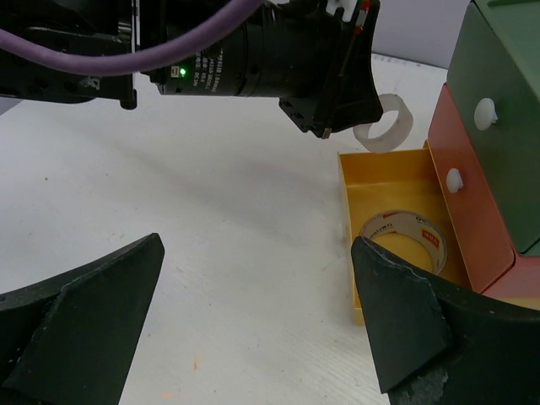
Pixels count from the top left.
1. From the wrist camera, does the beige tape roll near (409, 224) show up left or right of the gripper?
right
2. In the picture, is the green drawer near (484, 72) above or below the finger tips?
above
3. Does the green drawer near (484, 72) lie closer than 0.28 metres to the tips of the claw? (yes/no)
yes
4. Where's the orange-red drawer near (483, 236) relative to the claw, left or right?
right
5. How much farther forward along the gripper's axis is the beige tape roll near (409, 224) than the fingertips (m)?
0.130 metres
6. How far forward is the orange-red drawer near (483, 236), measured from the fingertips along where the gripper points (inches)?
2.3 inches
